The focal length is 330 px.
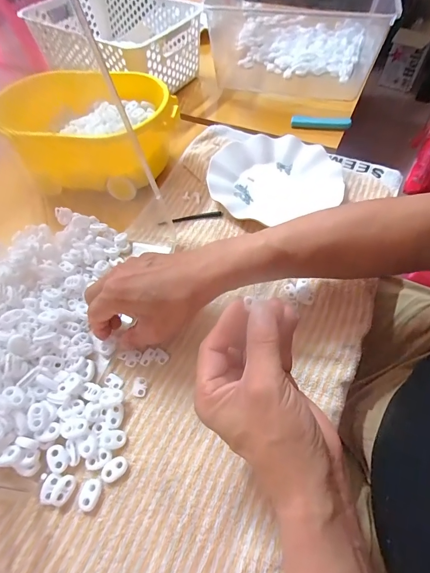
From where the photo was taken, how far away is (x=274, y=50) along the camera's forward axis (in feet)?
2.354

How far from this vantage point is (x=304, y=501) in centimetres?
18.7

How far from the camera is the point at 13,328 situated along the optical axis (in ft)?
1.046

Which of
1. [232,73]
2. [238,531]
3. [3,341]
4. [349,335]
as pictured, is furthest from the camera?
[232,73]

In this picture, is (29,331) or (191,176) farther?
(191,176)

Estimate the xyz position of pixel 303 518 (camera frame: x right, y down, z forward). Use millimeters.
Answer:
(50, 130, 185)

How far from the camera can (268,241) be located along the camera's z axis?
0.966ft

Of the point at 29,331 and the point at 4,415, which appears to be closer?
the point at 4,415

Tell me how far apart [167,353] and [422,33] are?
75.16 inches

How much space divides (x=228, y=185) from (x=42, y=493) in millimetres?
405

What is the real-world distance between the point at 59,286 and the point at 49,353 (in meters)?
0.081

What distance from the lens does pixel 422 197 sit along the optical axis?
309mm

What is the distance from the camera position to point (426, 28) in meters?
1.465

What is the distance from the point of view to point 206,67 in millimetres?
775

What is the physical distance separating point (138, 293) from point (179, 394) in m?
0.110

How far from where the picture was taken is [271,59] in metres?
0.704

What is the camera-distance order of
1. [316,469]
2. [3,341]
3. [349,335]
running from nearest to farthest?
[316,469] → [3,341] → [349,335]

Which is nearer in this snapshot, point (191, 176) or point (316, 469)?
point (316, 469)

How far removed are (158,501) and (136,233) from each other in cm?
30.0

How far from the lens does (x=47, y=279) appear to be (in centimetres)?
36.6

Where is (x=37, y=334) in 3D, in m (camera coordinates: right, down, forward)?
(-0.174, 0.046, 0.321)

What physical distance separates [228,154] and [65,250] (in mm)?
273

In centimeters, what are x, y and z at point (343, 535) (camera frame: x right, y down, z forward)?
(7.4, 14.4, 19.2)
